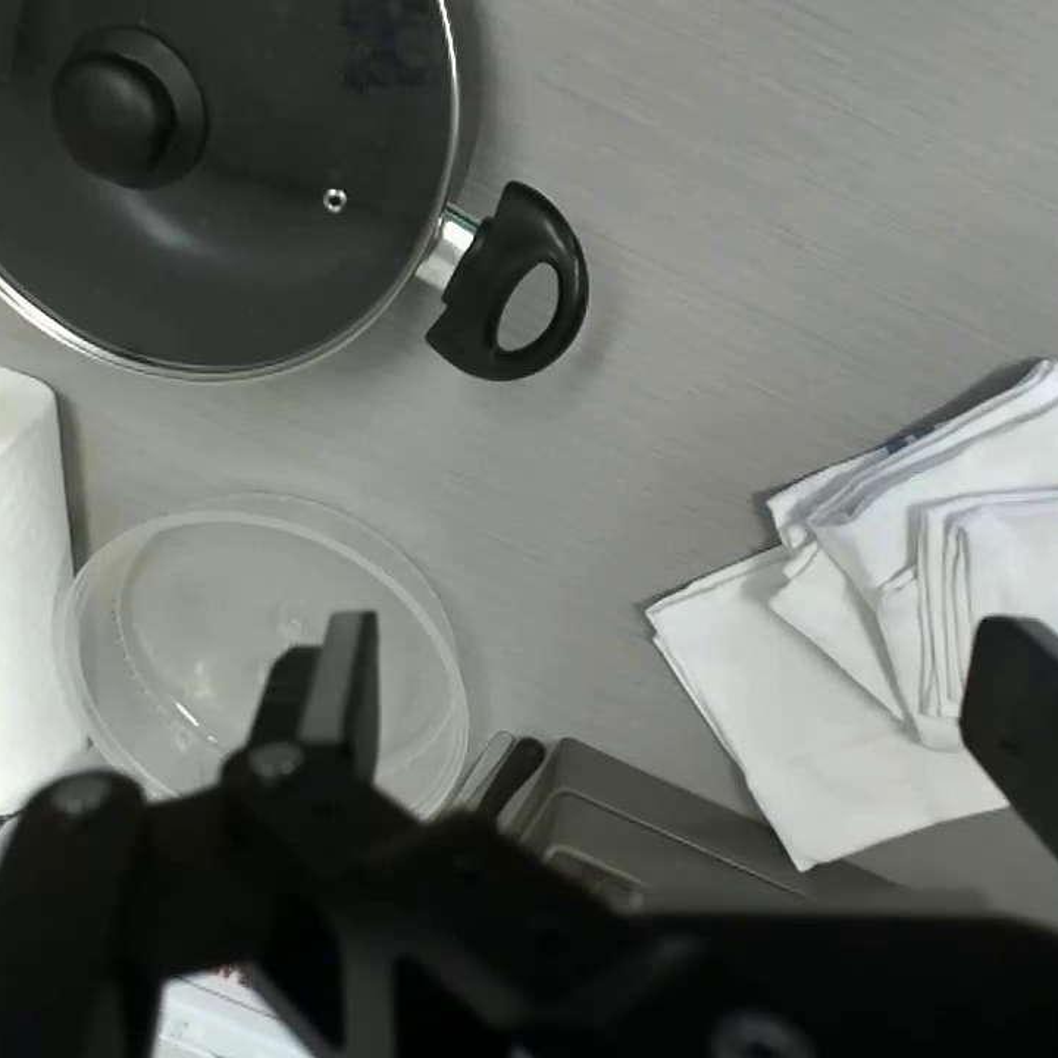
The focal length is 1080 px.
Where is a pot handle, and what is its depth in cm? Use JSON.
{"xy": [526, 240], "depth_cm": 43.3}
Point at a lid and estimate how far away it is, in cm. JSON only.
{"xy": [180, 152], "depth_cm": 40.7}
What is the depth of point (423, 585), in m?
0.656
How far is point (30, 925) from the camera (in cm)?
9.0
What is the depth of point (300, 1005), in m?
0.110
